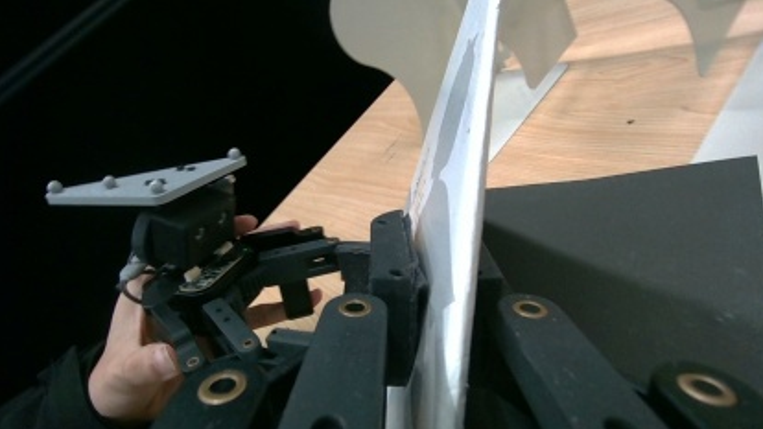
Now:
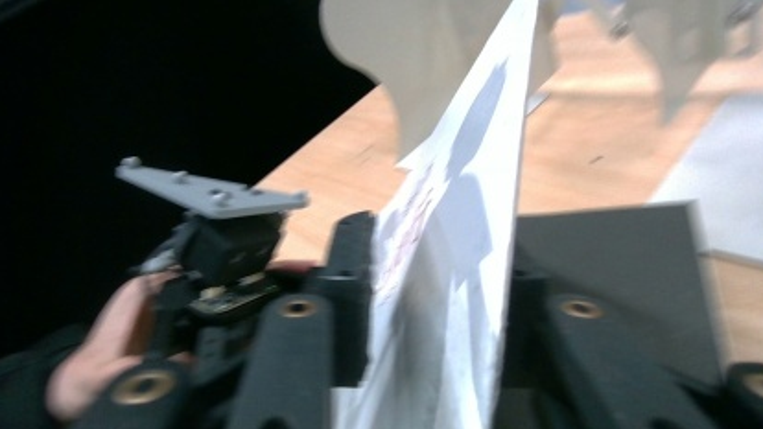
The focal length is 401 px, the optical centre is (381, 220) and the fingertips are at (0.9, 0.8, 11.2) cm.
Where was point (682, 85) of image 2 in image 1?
[714, 32]
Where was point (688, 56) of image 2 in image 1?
out of view
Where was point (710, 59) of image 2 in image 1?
[742, 0]
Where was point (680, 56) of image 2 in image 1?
[707, 1]
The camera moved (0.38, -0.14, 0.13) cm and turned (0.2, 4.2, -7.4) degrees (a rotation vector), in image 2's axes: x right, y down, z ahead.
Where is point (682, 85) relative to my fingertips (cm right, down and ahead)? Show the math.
Match in image 1: (714, 32)
Lens distortion: small
Without the rotation = (714, 32) rotated by (-0.2, -4.2, 7.4) degrees = (686, 84)
Disparity in x = 686 - 682 = 4 px, too small to triangulate
Depth by eye: about 24.0 cm
Right of the camera: about 18.2 cm
Down from the camera: about -8.2 cm
Offset = (right, down, depth) - fingertips = (18.2, -8.2, 24.0) - (0.9, 0.8, 11.2) = (17.3, -9.0, 12.8) cm
Is that point where the fingertips would close? no
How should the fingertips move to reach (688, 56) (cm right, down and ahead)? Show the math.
Match in image 1: out of view, so can't triangulate
Depth by eye: about 23.7 cm
Right of the camera: about 18.3 cm
Down from the camera: about -9.8 cm
Offset = (right, down, depth) - fingertips = (18.3, -9.8, 23.7) - (0.9, 0.8, 11.2) = (17.4, -10.6, 12.5) cm
Is that point where the fingertips would close? no
